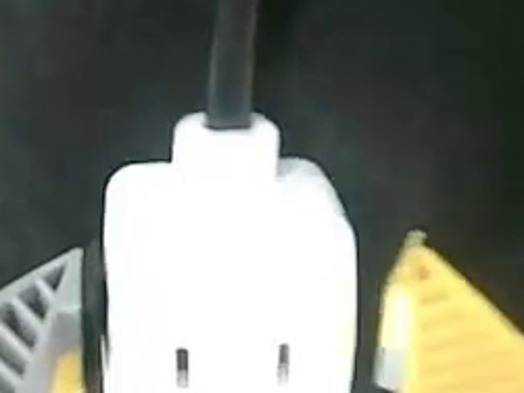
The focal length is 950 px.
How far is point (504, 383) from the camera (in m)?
0.10
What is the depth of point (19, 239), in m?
0.13
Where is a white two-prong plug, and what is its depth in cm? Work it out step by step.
Position in the image: (228, 239)
Edge pixels: (108, 332), (354, 335)
Size in pixels = √((354 − 108)² + (335 − 332)²) = 246 px
Physical size ≈ 3.0 cm
Distance = focal length × physical size ÷ size in pixels = 950 × 3.0 ÷ 246 = 11.6 cm
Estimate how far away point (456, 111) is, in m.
0.12
